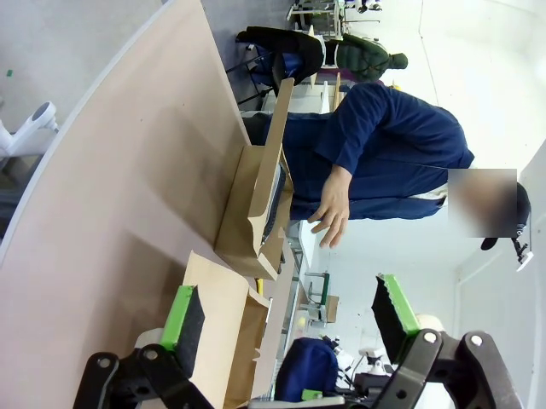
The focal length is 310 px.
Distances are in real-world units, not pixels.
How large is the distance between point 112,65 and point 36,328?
269 mm

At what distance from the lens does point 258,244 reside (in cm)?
50.5

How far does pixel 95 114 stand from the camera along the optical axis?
26.1 centimetres

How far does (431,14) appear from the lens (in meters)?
2.787

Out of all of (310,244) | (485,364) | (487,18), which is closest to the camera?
(485,364)

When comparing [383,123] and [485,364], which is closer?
[485,364]

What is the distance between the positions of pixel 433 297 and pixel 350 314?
3.665ft

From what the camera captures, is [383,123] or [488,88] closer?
[383,123]

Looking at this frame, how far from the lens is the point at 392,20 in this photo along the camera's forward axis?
3.035 meters

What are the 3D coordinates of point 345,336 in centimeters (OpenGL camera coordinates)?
(90.5, -157.4, -354.1)

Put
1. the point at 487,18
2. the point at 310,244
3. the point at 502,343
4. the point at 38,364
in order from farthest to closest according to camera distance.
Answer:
1. the point at 487,18
2. the point at 502,343
3. the point at 310,244
4. the point at 38,364

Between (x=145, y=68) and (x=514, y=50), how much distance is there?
4230 mm

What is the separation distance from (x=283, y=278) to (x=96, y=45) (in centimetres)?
115.7

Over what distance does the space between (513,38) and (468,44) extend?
663 millimetres

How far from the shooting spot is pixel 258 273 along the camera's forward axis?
2.178ft

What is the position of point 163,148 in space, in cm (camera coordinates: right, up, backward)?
(-14.3, 7.9, -38.2)

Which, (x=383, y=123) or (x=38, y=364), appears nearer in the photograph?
(x=38, y=364)

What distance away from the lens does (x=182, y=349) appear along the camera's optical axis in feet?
0.323

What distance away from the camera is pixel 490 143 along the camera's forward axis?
8.984ft

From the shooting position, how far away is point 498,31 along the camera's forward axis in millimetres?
2550

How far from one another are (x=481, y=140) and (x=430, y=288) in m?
1.953

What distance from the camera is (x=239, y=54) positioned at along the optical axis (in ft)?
7.213

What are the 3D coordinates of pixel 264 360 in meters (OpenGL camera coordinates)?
(-0.030, -0.521, -0.982)
